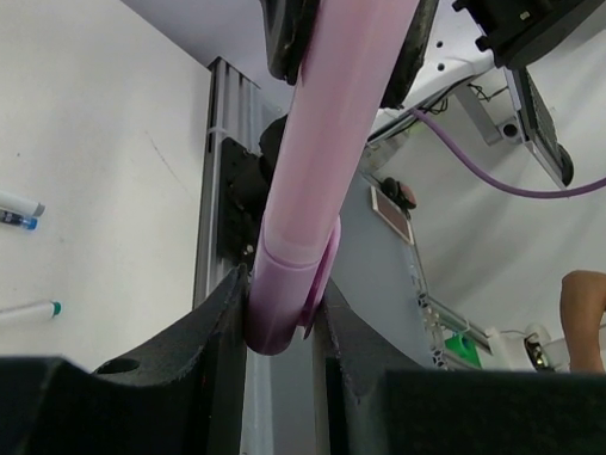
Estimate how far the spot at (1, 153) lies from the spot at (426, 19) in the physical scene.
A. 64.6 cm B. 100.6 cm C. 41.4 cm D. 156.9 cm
C. 41.4 cm

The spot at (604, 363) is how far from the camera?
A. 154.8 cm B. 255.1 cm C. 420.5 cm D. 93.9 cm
D. 93.9 cm

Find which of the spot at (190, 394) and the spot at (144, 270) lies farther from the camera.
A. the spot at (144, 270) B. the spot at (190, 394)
A. the spot at (144, 270)

